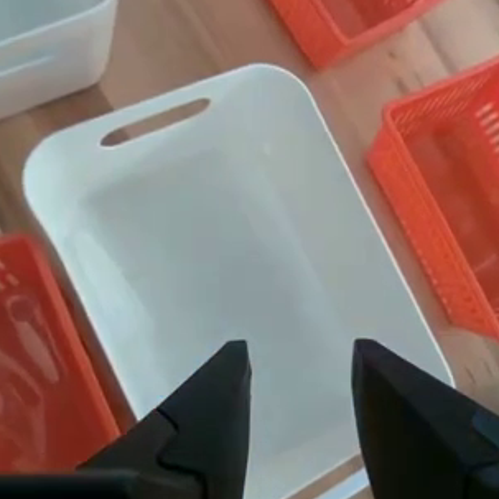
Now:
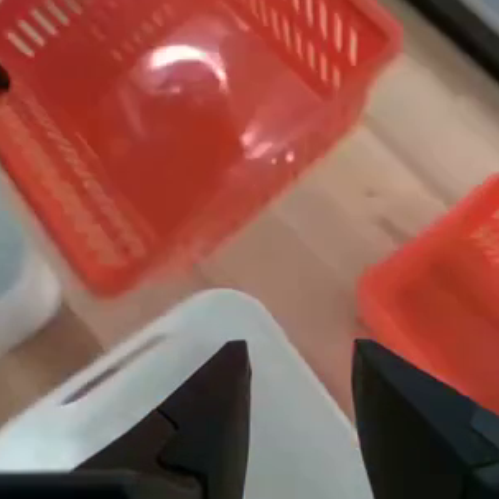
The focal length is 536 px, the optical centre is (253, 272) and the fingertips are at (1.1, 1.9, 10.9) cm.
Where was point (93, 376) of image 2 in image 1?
[136, 119]
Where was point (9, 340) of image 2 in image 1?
[54, 87]
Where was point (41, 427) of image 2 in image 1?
[76, 161]
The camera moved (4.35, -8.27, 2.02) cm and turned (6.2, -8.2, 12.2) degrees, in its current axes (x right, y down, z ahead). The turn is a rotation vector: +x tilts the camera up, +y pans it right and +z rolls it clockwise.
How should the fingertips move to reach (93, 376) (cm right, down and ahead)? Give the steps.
In image 1: (136, 119)
Lens distortion: small
Corrected for the turn = (136, 119) rotated by (-6.2, 8.2, -12.2) degrees = (194, 201)
Parallax in y = 201 - 376 = -175 px
Pixels from centre = 201 - 272 = -71 px
Depth = (focal length * move down - pixels from centre * move ahead) / parallax = (536 * (-8.27) - (-71) * 2.02) / (-175) = (-4432.72 - (-143.42)) / (-175) = -4289.3 / (-175) = 24.5 cm
Right of the camera = (x - centre x) * depth / focal length = (93 - 253) * 24.5 / 536 = -7.3 cm
Down from the camera = (y - centre y) * depth / focal length = (376 - 272) * 24.5 / 536 = 4.8 cm
From the fingertips = (right, down, depth) - fingertips = (-7.3, 4.8, 24.5) - (1.1, 1.9, 10.9) = (-8.4, 2.9, 13.6) cm
Would closing now pinch that exact spot? no
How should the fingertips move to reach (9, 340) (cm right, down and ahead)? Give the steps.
In image 1: (54, 87)
Lens distortion: small
Corrected for the turn = (54, 87) rotated by (-6.2, 8.2, -12.2) degrees = (115, 191)
Parallax in y = 191 - 340 = -149 px
Pixels from centre = 191 - 272 = -81 px
Depth = (focal length * move down - pixels from centre * move ahead) / parallax = (536 * (-8.27) - (-81) * 2.02) / (-149) = (-4432.72 - (-163.62)) / (-149) = -4269.1 / (-149) = 28.7 cm
Right of the camera = (x - centre x) * depth / focal length = (9 - 253) * 28.7 / 536 = -13.1 cm
Down from the camera = (y - centre y) * depth / focal length = (340 - 272) * 28.7 / 536 = 3.6 cm
From the fingertips = (right, down, depth) - fingertips = (-13.1, 3.6, 28.7) - (1.1, 1.9, 10.9) = (-14.2, 1.7, 17.8) cm
Would closing now pinch that exact spot? no
